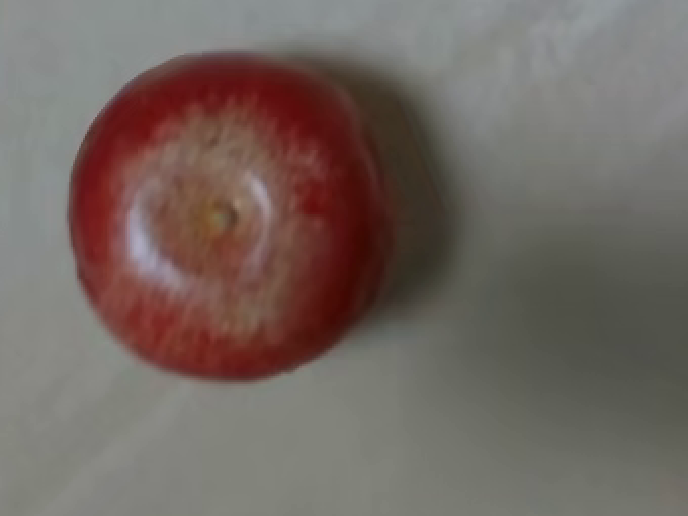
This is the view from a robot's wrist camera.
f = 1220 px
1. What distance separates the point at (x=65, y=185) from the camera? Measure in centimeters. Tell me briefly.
Looks like 31.6 centimeters.
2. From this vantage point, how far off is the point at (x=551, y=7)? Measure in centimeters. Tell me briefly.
Roughly 31.8 centimeters from the viewpoint.
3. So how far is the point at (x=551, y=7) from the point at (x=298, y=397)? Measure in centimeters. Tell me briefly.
It's about 12.1 centimeters.
